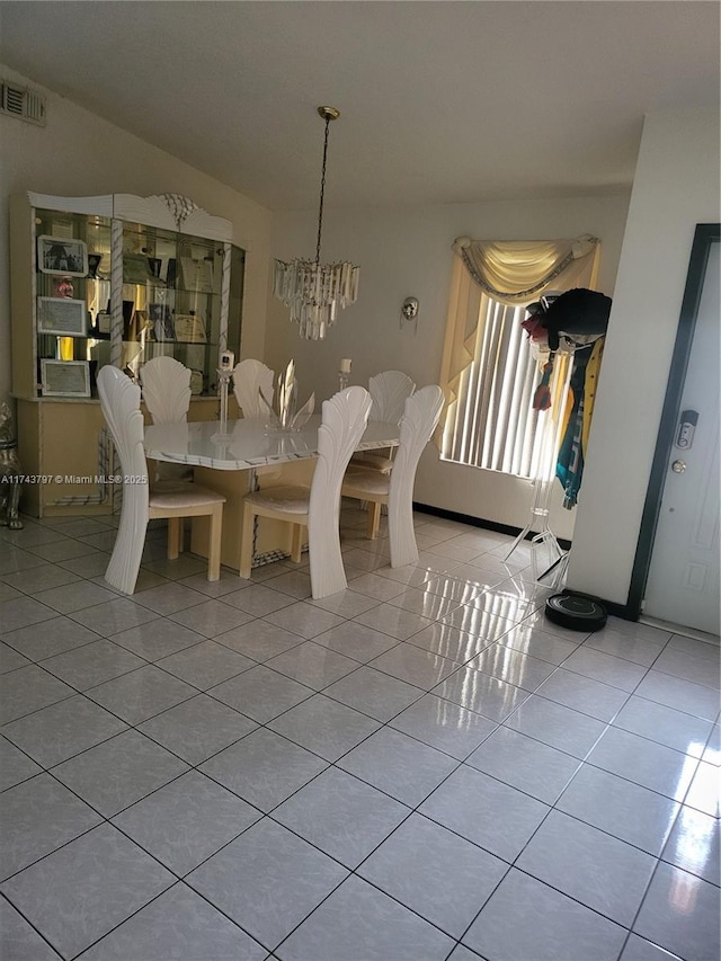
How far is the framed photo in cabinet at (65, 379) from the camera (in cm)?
435.2
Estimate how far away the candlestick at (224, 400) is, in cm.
361.7
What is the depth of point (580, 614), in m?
3.436
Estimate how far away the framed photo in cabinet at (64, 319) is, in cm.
429.7
